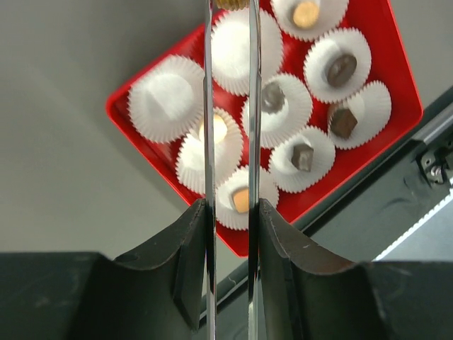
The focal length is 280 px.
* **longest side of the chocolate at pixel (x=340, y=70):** 3.9 cm
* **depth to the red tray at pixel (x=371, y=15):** 25.7 cm
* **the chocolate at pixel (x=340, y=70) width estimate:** 2.6 cm
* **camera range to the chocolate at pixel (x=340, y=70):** 29.0 cm
